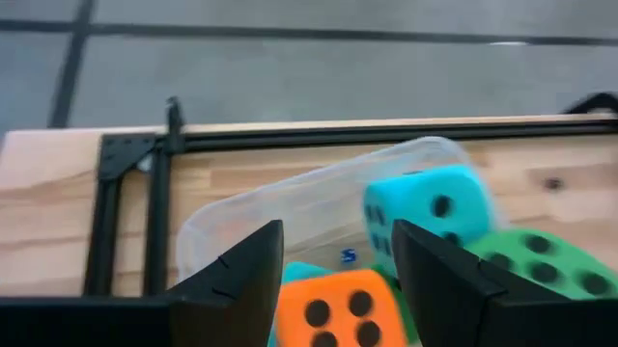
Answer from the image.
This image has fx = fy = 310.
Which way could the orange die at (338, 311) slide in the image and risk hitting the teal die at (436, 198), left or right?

right

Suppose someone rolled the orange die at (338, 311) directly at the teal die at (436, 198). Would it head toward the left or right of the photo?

right

